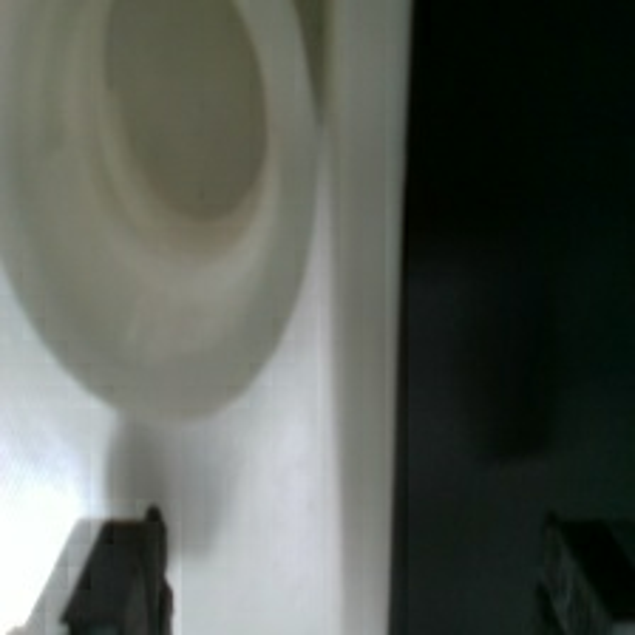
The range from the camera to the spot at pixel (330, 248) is 8 cm.
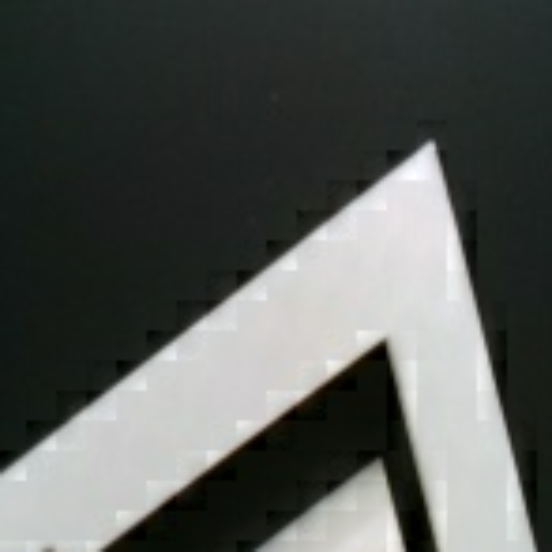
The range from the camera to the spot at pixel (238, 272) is 18 cm.
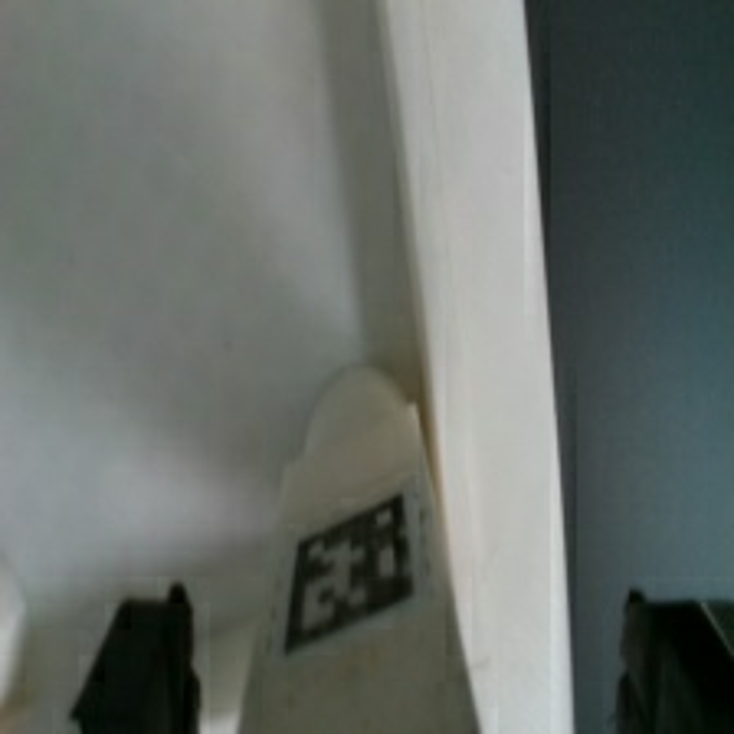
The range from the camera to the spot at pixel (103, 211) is 13 cm.
